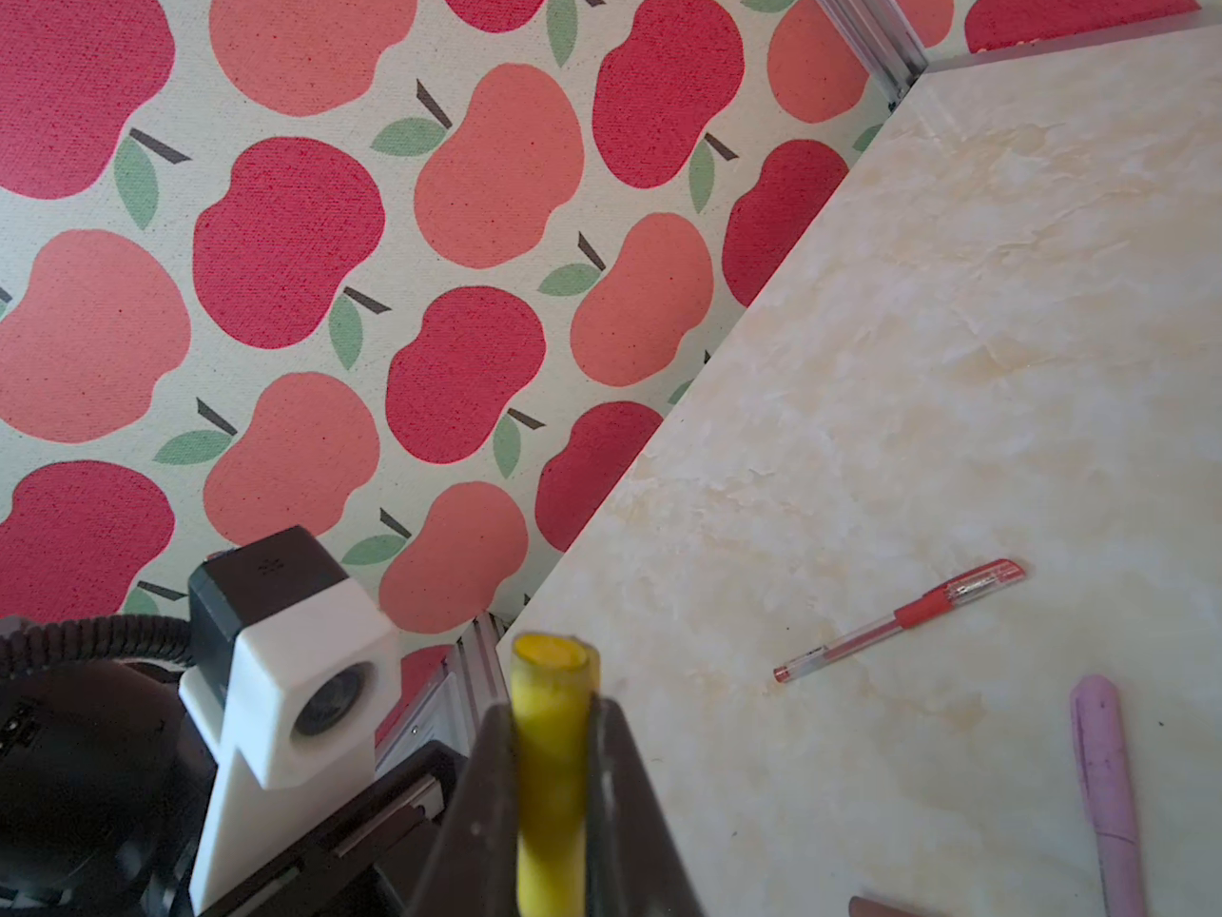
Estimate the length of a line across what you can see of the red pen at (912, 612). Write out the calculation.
True span ≈ 15.1 cm
Opposite edges: (774, 675), (1019, 564)
Apparent span = √((1019 - 774)² + (675 - 564)²) = 269 px
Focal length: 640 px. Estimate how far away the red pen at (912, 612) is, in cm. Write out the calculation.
Depth = focal length × true span / apparent span = 640 × 15.1 / 269 = 35.9 cm
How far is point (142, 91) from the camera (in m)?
0.518
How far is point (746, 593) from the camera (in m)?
0.466
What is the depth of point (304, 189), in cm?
57.1
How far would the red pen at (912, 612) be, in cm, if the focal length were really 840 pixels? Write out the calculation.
Depth = focal length × true span / apparent span = 840 × 15.1 / 269 = 47.2 cm
